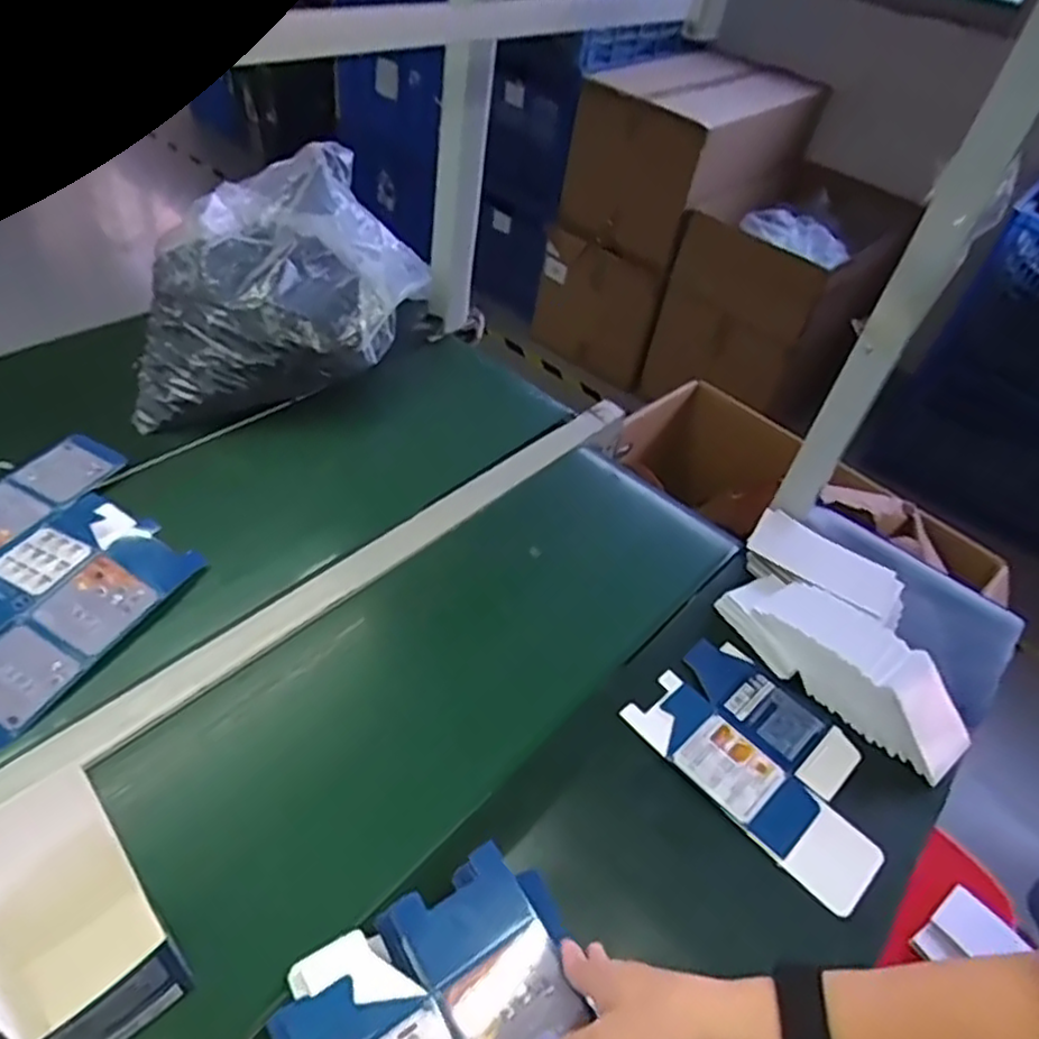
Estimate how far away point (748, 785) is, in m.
0.70
